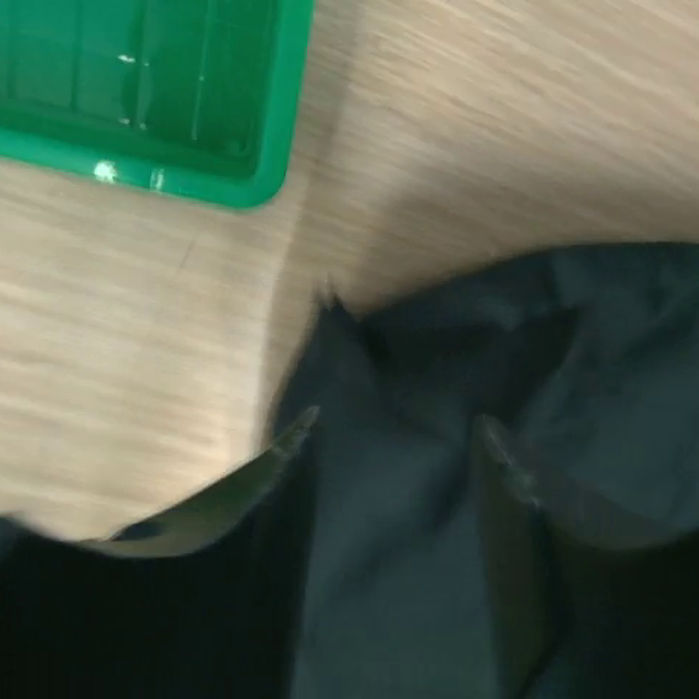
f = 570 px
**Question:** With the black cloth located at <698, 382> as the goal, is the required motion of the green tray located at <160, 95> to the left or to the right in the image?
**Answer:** right

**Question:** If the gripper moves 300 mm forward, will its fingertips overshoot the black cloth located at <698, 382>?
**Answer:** yes

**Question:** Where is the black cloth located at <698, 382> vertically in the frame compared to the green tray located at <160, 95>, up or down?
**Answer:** down

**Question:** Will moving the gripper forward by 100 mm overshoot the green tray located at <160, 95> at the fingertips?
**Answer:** no

